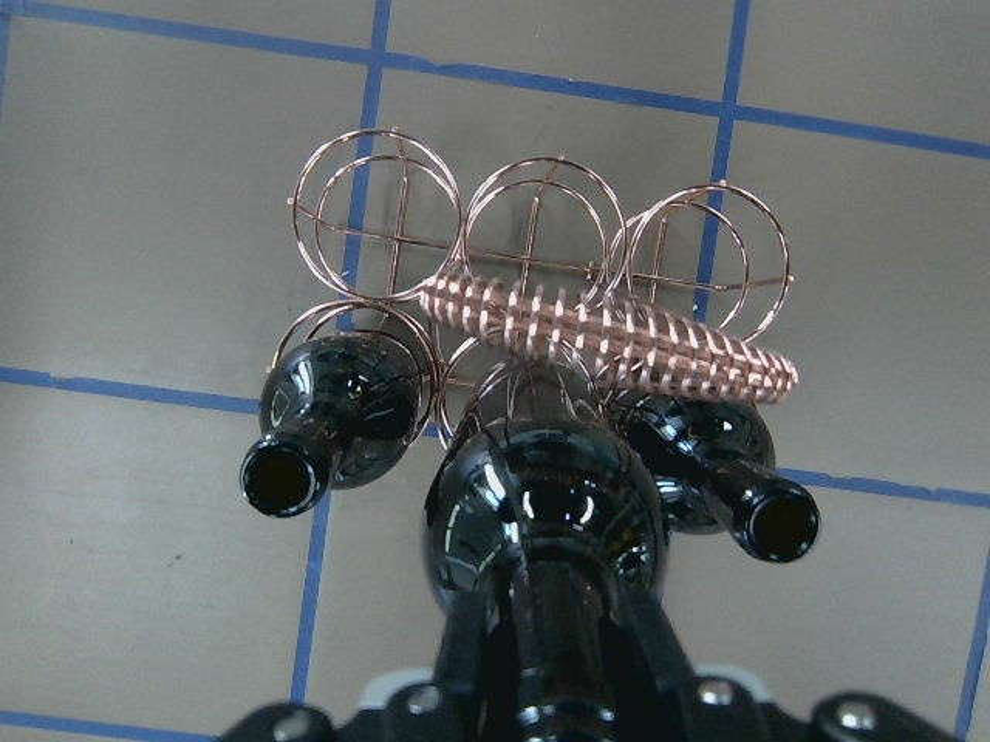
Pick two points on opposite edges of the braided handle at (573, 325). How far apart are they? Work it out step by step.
Actual span ≈ 9.2 cm
Edges: (424, 281), (789, 391)
Apparent span = √((789 − 424)² + (391 − 281)²) = 381 px
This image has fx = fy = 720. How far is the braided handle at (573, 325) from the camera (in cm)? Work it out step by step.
Depth = focal length × actual span ÷ apparent span = 720 × 9.2 ÷ 381 = 17.4 cm
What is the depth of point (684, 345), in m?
0.168
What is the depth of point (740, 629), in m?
0.503
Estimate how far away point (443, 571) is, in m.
0.196
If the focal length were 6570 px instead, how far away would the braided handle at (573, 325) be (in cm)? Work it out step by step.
Depth = focal length × actual span ÷ apparent span = 6570 × 9.2 ÷ 381 = 158.6 cm
